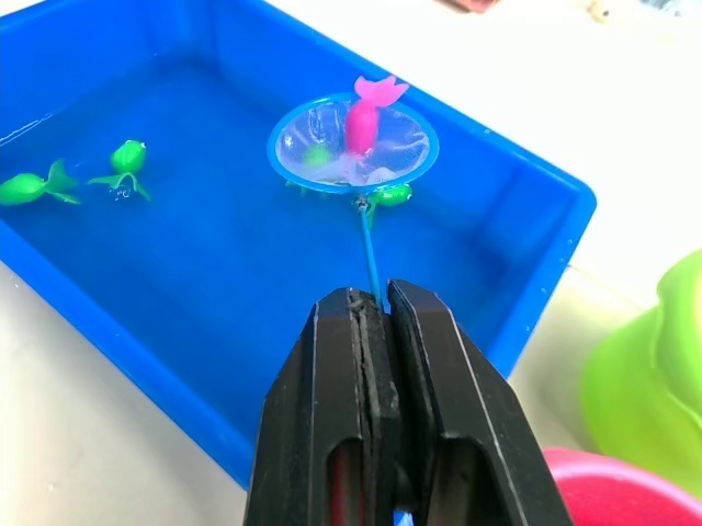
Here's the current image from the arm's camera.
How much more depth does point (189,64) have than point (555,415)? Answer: 8.2 cm
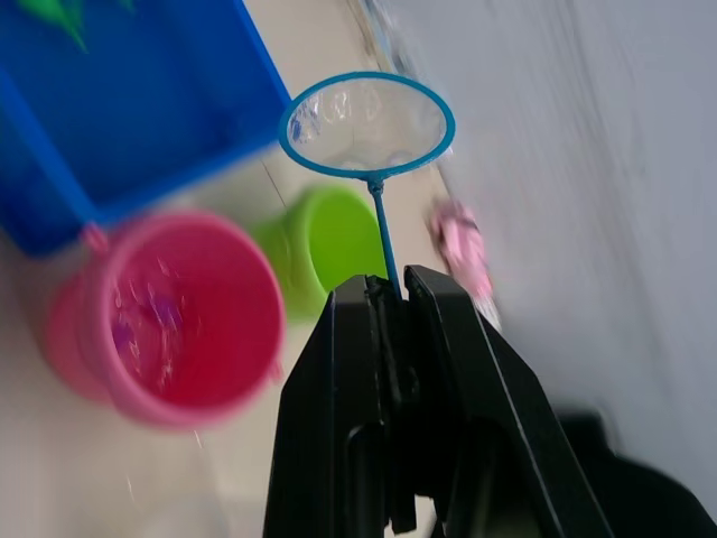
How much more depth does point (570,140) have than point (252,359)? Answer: 36.9 cm
